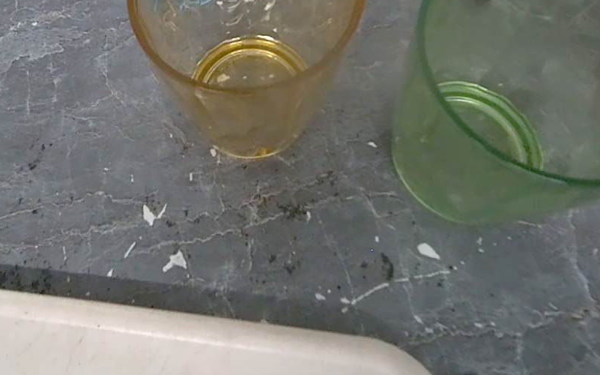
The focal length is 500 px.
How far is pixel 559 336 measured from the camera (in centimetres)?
23.4

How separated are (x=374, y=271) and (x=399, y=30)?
11.7 centimetres

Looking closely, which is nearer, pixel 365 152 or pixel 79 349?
pixel 79 349

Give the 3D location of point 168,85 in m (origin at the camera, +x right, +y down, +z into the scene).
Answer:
(-0.047, -0.033, 0.168)

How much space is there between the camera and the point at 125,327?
218mm

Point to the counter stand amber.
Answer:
(246, 25)

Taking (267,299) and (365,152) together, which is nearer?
(267,299)

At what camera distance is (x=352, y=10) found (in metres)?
0.167

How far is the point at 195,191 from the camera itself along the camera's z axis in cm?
24.0

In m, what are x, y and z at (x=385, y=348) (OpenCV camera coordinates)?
(0.030, 0.056, 0.216)

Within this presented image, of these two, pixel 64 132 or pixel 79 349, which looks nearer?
pixel 79 349

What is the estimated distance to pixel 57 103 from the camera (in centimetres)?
24.7

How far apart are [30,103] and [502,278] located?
0.238m

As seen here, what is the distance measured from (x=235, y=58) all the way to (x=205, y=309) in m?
0.117

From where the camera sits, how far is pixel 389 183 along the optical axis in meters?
0.247

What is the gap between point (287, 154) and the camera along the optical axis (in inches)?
9.75

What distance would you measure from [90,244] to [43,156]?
5.2cm

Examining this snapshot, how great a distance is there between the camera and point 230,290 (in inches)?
9.02
